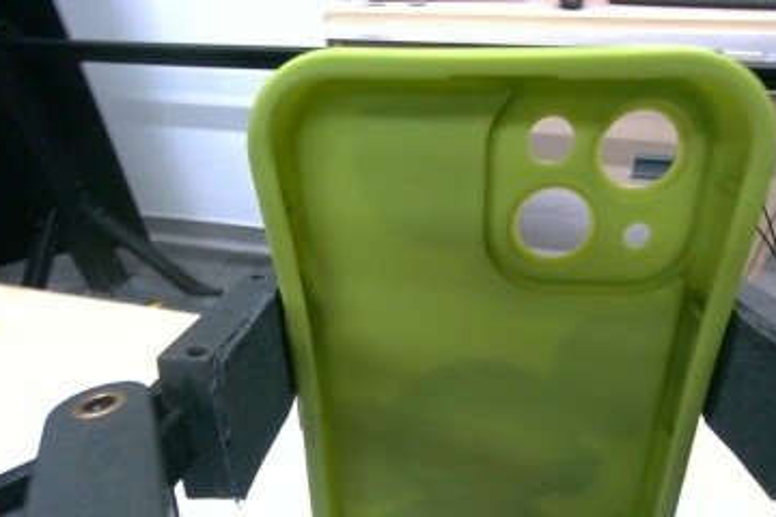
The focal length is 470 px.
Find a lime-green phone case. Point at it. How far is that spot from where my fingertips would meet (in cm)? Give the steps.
Where the fingertips would meet: pixel (481, 293), depth: about 11.2 cm
Lime-green phone case: pixel (505, 362), depth: about 8.5 cm
Ahead = object depth - fingertip depth = 8.5 - 11.2 = -2.7 cm
Right of the fingertips: about 0.2 cm
Down from the fingertips: about 1.1 cm
Distance = sqrt(ahead^2 + right^2 + down^2) = sqrt((-2.7)^2 + 0.2^2 + 1.1^2) = 2.9 cm
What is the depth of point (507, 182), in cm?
7.2
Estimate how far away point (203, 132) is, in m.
1.418
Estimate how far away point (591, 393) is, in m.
0.086
